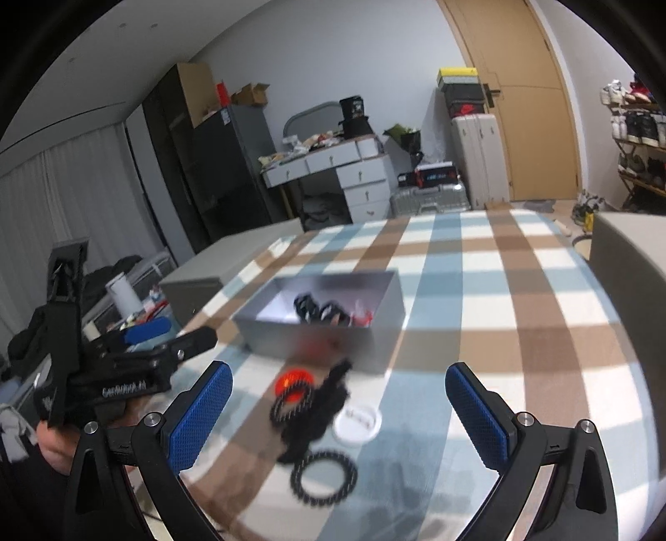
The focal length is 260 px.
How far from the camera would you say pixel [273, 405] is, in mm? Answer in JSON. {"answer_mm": 226}
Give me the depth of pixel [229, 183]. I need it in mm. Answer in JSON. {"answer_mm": 1990}
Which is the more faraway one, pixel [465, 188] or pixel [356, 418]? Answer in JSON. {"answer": "pixel [465, 188]"}
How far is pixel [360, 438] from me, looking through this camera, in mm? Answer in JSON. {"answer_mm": 182}
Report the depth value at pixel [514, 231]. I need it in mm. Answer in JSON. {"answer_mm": 404}
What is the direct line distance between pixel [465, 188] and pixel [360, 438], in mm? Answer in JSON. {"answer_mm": 1760}
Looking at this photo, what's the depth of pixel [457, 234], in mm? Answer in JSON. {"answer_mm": 462}
